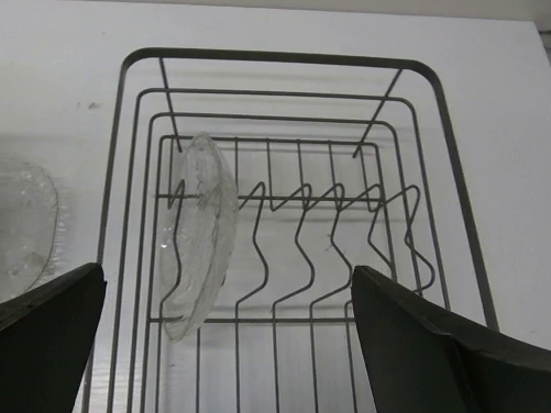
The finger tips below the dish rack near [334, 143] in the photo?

yes

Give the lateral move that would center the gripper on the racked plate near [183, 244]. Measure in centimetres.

4.9 centimetres left

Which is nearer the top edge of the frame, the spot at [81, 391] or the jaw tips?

the jaw tips

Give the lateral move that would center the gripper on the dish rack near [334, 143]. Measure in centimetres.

9.6 centimetres right

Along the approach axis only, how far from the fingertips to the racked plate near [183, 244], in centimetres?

15.1 centimetres

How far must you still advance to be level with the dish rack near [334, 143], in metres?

0.258 metres

